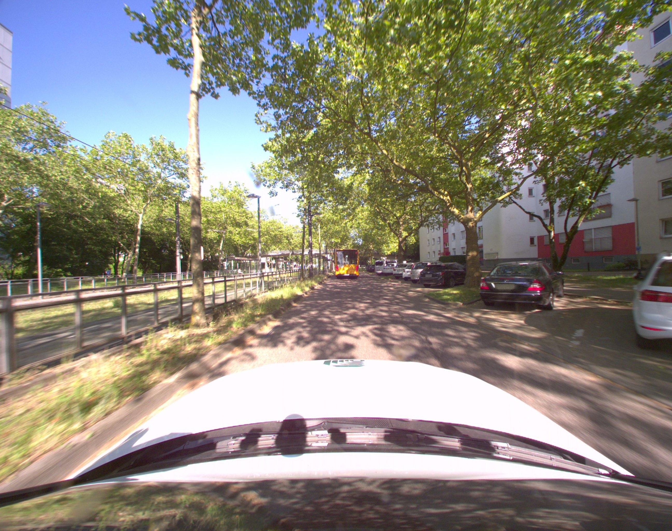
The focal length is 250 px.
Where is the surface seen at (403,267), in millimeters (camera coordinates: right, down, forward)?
(5908, 316, 23891)

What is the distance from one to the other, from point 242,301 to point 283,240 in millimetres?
57927

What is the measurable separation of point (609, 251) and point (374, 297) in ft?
78.0

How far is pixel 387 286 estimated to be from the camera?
55.4 feet

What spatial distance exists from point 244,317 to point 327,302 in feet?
14.2

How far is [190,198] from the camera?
5.35 meters

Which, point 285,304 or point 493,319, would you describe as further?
point 285,304

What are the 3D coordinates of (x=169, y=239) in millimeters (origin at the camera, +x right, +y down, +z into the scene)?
(-30642, -4286, 44894)

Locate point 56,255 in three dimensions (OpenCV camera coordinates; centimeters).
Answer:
(-3595, -102, 3177)

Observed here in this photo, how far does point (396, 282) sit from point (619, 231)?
62.4 ft

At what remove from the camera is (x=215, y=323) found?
19.1 feet

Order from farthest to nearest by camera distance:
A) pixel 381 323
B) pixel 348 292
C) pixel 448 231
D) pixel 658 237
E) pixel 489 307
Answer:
pixel 448 231 > pixel 658 237 > pixel 348 292 > pixel 489 307 > pixel 381 323

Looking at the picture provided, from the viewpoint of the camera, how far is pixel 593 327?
535 cm

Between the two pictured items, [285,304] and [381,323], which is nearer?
[381,323]

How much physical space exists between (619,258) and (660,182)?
5926 millimetres

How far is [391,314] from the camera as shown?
24.7 feet

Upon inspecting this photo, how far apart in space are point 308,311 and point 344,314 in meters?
1.31

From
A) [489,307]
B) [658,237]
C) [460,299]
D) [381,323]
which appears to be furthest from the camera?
[658,237]

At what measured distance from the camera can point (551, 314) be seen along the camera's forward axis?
668 cm

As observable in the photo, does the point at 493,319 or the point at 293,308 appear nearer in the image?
the point at 493,319

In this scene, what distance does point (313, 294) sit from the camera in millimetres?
12923

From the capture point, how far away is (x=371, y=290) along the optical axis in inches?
586

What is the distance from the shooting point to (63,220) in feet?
107
